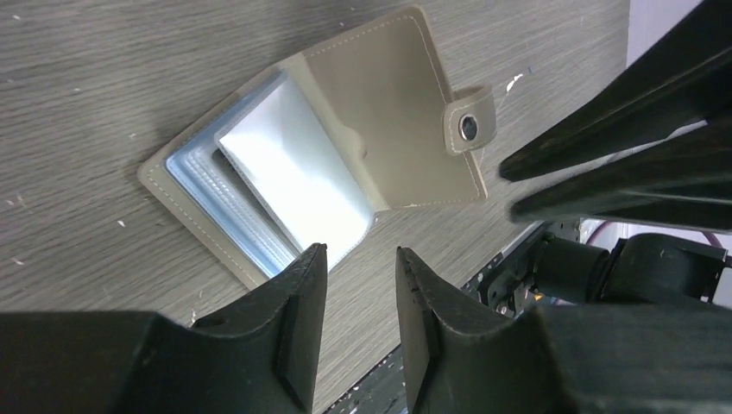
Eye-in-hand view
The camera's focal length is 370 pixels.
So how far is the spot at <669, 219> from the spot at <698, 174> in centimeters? 4.0
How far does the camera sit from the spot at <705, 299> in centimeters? 28.1
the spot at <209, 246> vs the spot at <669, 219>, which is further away spot at <209, 246>
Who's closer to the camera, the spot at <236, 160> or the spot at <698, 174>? spot at <698, 174>
